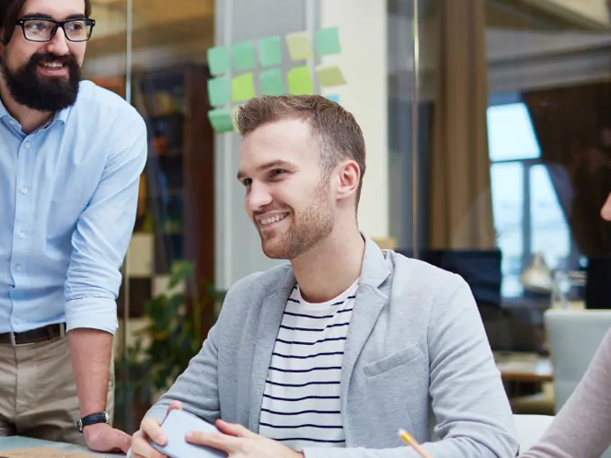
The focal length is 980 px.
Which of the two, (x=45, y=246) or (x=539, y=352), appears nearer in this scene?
(x=45, y=246)

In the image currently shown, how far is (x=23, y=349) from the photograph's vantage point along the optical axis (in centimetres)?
226

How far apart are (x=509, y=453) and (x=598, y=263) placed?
246cm

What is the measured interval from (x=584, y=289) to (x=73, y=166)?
2429 millimetres

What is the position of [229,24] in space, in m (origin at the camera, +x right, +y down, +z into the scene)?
(-0.35, -0.93, 4.46)

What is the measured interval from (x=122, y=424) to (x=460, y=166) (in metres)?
1.99

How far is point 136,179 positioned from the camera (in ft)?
7.80

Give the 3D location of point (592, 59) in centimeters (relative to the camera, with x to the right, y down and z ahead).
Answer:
(116, -69, 417)

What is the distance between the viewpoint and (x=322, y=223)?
1.77 meters

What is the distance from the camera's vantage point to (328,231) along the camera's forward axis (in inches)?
70.2

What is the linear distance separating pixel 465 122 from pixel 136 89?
153 cm

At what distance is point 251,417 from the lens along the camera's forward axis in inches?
70.2

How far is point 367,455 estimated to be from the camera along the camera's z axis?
1511mm

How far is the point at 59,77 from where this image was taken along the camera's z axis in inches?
88.8

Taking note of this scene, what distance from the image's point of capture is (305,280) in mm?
1816

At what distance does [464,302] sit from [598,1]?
2825mm

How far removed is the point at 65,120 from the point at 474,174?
7.69 feet

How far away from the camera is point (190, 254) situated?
4575 millimetres

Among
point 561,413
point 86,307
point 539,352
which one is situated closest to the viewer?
point 561,413

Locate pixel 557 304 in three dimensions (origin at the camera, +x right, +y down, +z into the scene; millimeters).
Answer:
(1022, 310, 4165)

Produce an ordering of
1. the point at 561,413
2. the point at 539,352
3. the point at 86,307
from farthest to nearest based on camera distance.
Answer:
the point at 539,352 > the point at 86,307 > the point at 561,413
